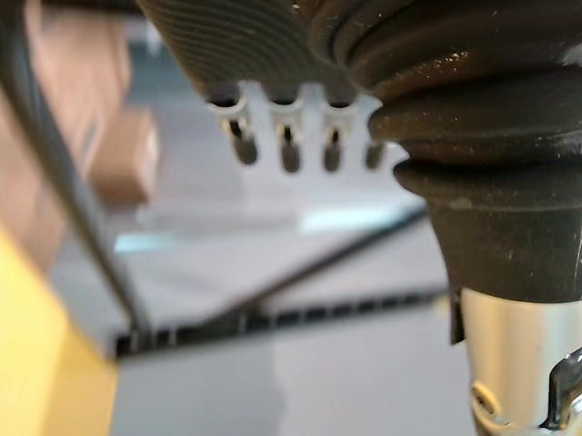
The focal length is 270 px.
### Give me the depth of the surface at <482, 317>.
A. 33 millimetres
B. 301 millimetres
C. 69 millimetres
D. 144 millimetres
C

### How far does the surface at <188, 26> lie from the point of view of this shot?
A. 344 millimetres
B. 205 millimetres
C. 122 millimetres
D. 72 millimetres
D

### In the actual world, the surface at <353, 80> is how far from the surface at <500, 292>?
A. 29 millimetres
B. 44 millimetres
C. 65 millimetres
C

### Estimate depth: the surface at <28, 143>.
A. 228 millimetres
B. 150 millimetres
A

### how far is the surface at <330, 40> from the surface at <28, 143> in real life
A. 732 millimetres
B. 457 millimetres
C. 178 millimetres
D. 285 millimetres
D

